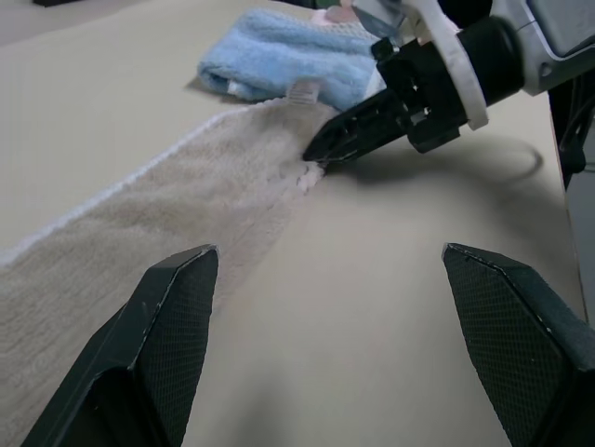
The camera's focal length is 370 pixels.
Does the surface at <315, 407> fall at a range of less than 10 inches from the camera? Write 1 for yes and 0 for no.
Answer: 1
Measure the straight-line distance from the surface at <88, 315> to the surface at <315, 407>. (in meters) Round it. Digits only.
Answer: 0.11
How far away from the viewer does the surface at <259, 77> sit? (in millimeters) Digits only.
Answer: 320
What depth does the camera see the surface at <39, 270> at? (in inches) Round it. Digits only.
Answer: 7
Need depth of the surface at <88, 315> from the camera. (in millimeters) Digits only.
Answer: 161
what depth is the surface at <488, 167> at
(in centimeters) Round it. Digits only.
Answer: 27
